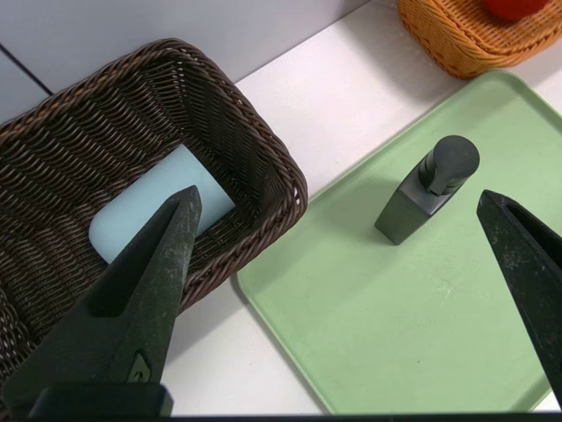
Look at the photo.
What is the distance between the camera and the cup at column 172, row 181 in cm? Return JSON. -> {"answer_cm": 31.4}
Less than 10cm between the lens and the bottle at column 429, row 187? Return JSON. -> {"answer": false}
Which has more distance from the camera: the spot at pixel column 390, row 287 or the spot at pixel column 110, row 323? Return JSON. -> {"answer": "spot at pixel column 390, row 287"}
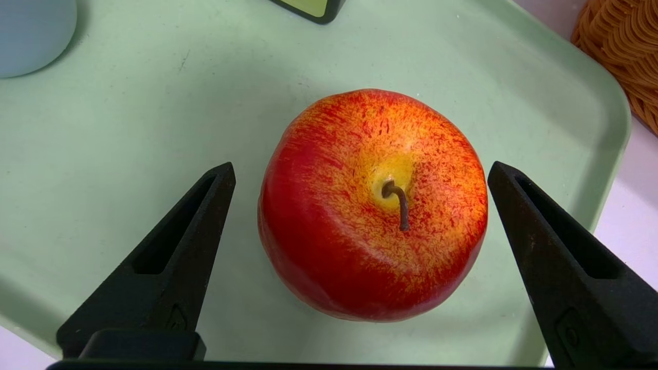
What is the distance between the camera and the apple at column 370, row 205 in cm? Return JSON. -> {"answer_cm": 9.2}
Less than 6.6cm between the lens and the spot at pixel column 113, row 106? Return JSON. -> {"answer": false}
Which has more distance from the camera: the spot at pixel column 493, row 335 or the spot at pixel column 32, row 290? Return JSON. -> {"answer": "spot at pixel column 493, row 335"}
